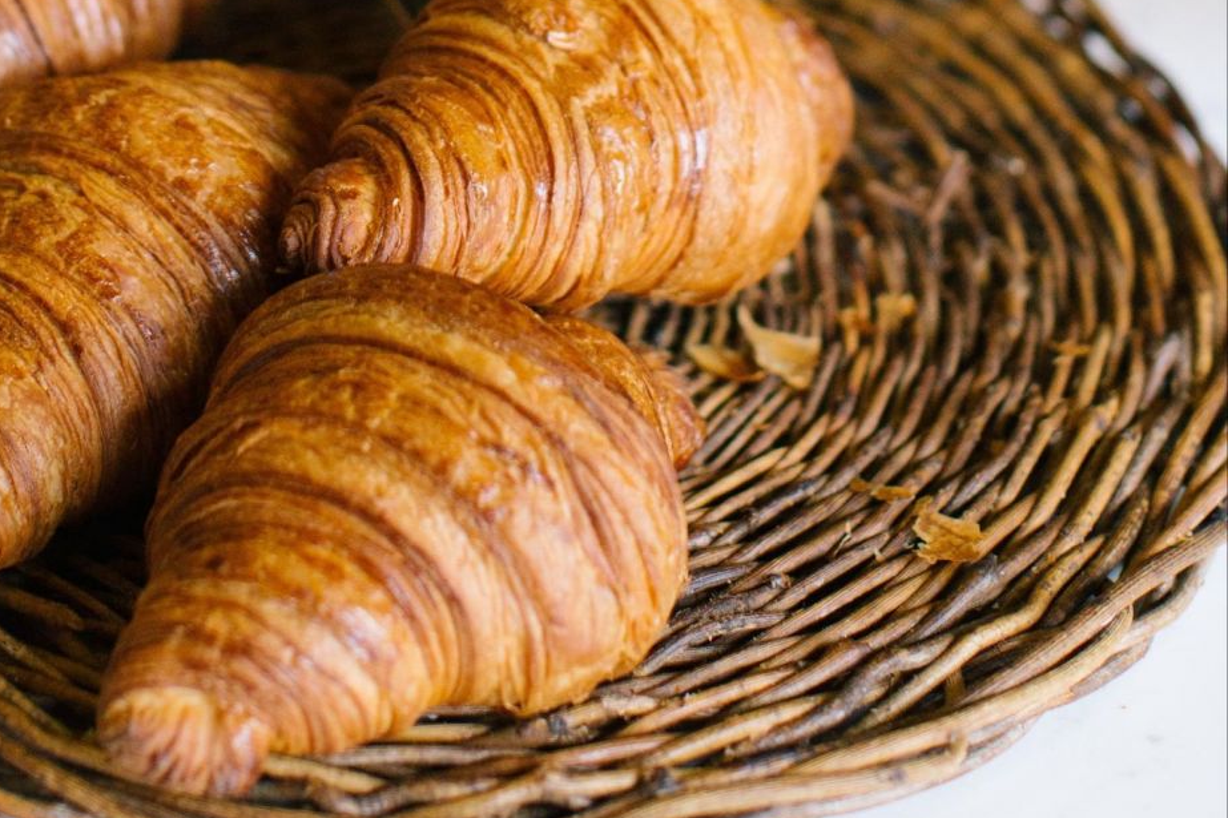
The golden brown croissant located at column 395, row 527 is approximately 91mm in width.
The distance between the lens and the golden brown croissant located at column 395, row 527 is 491mm.
